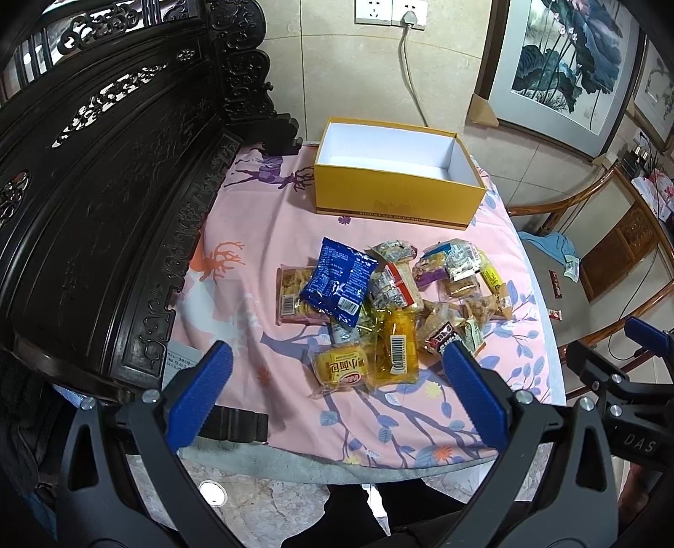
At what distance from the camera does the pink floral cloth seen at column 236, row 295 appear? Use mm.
402 millimetres

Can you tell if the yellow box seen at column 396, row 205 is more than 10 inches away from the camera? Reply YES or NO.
YES

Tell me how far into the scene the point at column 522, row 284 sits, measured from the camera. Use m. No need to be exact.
0.44 metres

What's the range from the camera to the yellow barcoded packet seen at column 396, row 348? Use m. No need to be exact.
0.32 metres

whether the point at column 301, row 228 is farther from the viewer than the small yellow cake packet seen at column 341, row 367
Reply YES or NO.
YES

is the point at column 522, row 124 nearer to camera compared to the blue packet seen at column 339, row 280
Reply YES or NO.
NO

